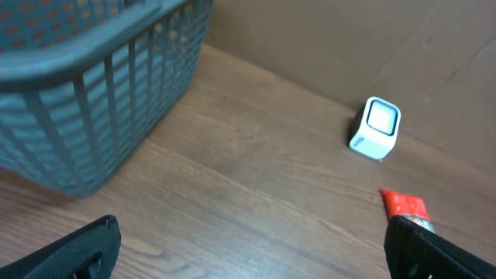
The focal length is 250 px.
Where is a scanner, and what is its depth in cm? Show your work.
Position in the image: (376, 128)
Endpoints: (363, 154), (388, 101)
Size in pixels = √((388 − 363)² + (154 − 101)²) = 59 px
Real size ≈ 14.2 cm
Depth = focal length × real size / size in pixels = 250 × 14.2 / 59 = 60.2 cm
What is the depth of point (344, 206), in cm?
49.6
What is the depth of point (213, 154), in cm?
48.5
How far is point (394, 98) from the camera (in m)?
0.658
